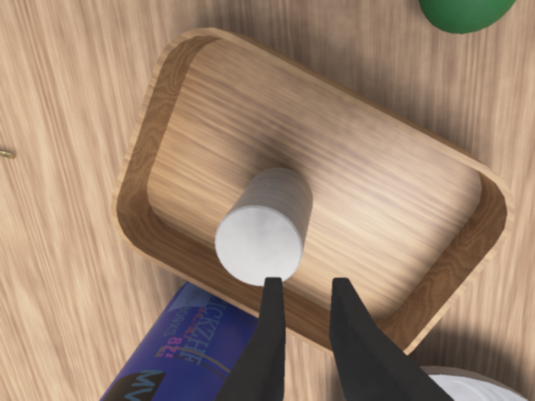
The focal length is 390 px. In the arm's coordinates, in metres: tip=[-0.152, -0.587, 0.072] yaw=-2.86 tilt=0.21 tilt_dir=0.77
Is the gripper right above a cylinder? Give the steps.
Cylinder: at (266, 227)
Spot straight below the gripper: (321, 206)
Error right in the picture ~ -0.020 m
Error up in the picture ~ 0.012 m (measured in the arm's xy plane; from this camera angle, the point appears below the landing spot)
Picture right, in the arm's axes = (cos(yaw), sin(yaw)) = (cos(-2.86), sin(-2.86)) = (-0.961, -0.278)
Picture up, in the arm's axes = (-sin(yaw), cos(yaw)) = (0.278, -0.961)
Move = error right * picture right + error up * picture up = -0.020 * (-0.961, -0.278) + 0.012 * (0.278, -0.961) = (0.023, -0.006) m
Target = tip + move = (-0.152, -0.587) + (0.023, -0.006) = (-0.129, -0.593) m
Length of the move = sqrt(0.023**2 + (-0.006)**2) = 0.024 m
Lined up (within 0.02 m)? 0.024 >= 0.02, so no
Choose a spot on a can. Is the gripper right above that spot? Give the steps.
Can: at (185, 350)
Spot straight below the gripper: (321, 206)
Error right in the picture ~ -0.058 m
Error up in the picture ~ -0.052 m
Picture right, in the arm's axes = (cos(yaw), sin(yaw)) = (cos(-2.86), sin(-2.86)) = (-0.961, -0.278)
Picture up, in the arm's axes = (-sin(yaw), cos(yaw)) = (0.278, -0.961)
Move = error right * picture right + error up * picture up = -0.058 * (-0.961, -0.278) + (-0.052) * (0.278, -0.961) = (0.041, 0.066) m
Target = tip + move = (-0.152, -0.587) + (0.041, 0.066) = (-0.111, -0.521) m
Length of the move = sqrt(0.041**2 + 0.066**2) = 0.078 m
Lined up (within 0.02 m)? 0.078 >= 0.02, so no
